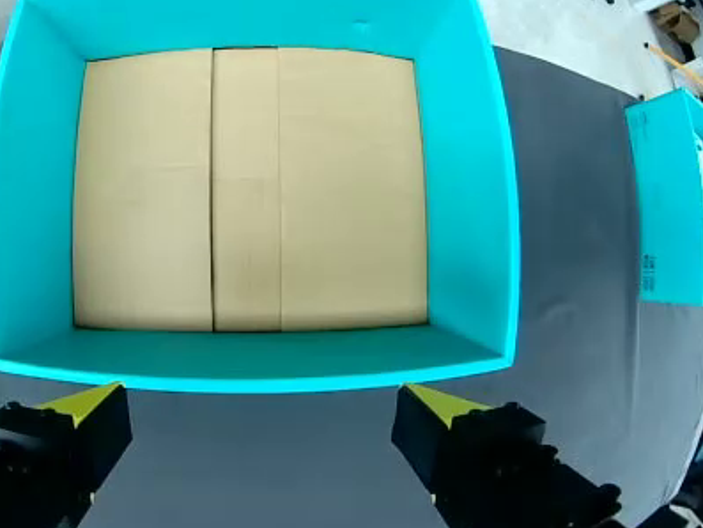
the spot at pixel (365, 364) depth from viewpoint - 24.3 cm
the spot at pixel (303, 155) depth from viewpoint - 34.0 cm
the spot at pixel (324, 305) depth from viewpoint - 34.9 cm
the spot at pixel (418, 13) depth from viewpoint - 27.8 cm
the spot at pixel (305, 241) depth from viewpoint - 34.3 cm
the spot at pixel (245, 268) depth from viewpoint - 33.1 cm
